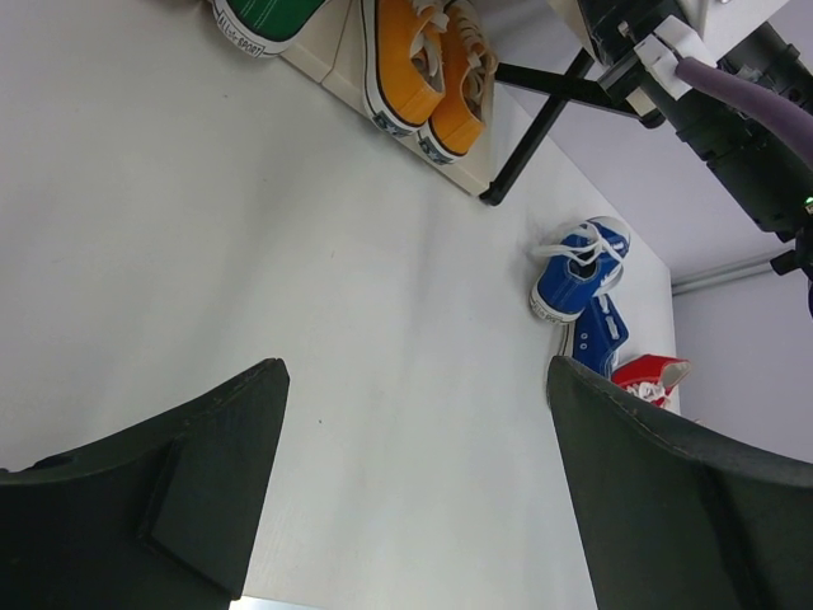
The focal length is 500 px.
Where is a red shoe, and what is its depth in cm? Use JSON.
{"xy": [651, 378], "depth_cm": 71.4}
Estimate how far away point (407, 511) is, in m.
0.436
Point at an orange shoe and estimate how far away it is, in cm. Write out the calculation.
Location: (404, 89)
Edges: (365, 68), (442, 68)
Apparent span = 442 - 365 = 77 px
Actual span ≈ 7.6 cm
Depth = focal length * actual span / apparent span = 500 * 7.6 / 77 = 49.4 cm
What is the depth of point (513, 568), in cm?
50.8
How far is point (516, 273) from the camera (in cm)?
64.5
